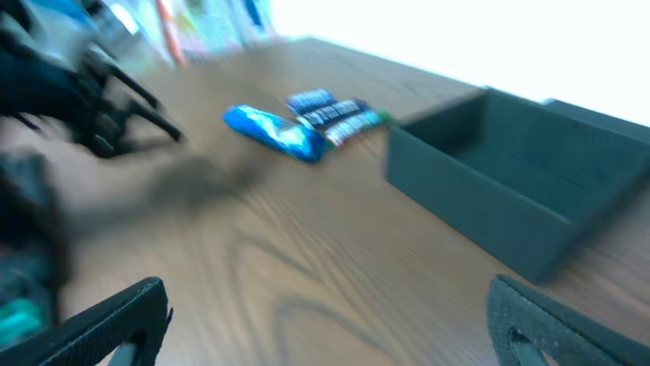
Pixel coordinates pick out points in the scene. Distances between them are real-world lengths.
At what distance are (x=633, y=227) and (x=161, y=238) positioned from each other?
498 millimetres

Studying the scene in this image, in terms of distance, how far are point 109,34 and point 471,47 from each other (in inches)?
25.14

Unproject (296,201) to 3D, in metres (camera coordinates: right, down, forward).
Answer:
(-0.031, 0.024, 0.394)

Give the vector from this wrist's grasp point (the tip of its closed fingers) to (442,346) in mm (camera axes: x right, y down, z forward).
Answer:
(93, 92, 158)

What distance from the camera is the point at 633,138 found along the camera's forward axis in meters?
0.338

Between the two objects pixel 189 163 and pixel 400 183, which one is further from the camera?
pixel 189 163

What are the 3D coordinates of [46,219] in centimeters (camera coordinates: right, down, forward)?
(-31.8, 4.3, 37.7)

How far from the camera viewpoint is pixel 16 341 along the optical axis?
0.838 feet

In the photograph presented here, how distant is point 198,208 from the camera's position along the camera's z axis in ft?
1.287

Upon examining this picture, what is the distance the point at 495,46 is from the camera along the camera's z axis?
631 mm

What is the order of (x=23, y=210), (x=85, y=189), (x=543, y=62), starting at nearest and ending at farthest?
(x=23, y=210) < (x=85, y=189) < (x=543, y=62)

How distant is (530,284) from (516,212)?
7.5 cm

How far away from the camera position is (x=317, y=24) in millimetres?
1049

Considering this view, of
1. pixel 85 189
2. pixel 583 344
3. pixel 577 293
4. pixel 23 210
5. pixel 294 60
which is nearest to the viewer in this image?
pixel 583 344

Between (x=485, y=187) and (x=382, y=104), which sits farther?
(x=382, y=104)

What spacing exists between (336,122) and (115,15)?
31.4 centimetres

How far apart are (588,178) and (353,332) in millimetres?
335

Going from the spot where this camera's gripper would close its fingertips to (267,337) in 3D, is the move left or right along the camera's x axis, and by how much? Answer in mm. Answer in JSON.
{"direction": "left", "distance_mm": 44}

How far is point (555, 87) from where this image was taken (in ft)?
1.880

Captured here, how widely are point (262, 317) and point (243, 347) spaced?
1.09 inches

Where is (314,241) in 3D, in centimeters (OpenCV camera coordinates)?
(-0.8, 6.3, 34.4)

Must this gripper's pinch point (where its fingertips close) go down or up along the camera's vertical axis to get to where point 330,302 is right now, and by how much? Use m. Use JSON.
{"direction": "down", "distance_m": 0.071}

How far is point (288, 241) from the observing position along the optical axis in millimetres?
346

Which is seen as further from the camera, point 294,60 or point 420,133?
point 294,60

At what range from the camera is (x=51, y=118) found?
1.011 ft

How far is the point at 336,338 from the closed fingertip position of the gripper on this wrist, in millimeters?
190

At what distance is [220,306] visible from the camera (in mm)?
289
